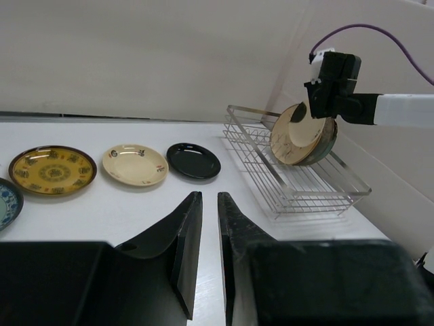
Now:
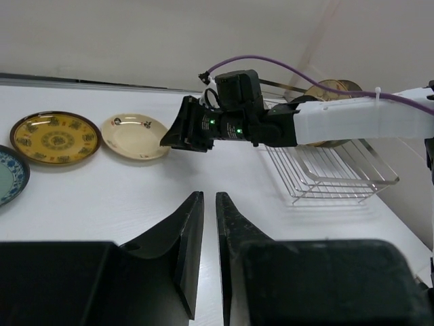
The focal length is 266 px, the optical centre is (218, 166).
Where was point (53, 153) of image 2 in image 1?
[49, 184]
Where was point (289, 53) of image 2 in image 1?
[263, 82]
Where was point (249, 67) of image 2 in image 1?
[228, 97]
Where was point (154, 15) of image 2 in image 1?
[138, 56]
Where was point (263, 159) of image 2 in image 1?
[245, 180]
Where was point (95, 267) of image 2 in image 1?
on the gripper
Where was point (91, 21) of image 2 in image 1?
[82, 63]
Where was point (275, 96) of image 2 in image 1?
[254, 121]
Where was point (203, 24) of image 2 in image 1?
[183, 61]
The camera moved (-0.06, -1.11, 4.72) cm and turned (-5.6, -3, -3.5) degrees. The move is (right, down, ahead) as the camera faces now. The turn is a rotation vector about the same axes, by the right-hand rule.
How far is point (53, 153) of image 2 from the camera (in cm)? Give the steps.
Match in image 1: (49, 184)
Lens distortion: small
With the camera's turn undone = (49, 184) rotated by (5.6, 3, 3.5) degrees = (68, 148)
Parallax in x = 68 - 53 = 15 px
Pixels from centre = 68 - 218 = -150 px
Depth = (focal length * move right - pixels from centre * move ahead) / parallax = (266 * (-0.06) - (-150) * 4.72) / 15 = (-15.96 - (-708)) / 15 = 692.04 / 15 = 46.1 cm
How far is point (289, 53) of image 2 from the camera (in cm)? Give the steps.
Match in image 1: (263, 82)
Lens distortion: small
With the camera's turn undone = (263, 82) rotated by (5.6, 3, 3.5) degrees = (286, 55)
Parallax in x = 286 - 289 = -3 px, too small to triangulate
Depth by eye ~ 92.6 cm
